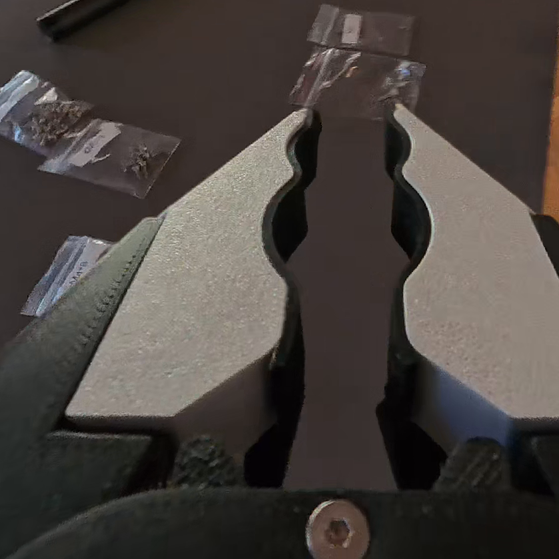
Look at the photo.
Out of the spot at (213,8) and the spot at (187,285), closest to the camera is the spot at (187,285).
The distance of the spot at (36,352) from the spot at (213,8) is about 325 millimetres.
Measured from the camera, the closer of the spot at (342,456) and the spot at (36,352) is the spot at (36,352).
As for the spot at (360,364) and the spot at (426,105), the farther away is the spot at (426,105).
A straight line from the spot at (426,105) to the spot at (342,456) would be 186 millimetres long.
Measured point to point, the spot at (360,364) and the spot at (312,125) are 133 millimetres apart.
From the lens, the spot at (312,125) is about 123 millimetres away.
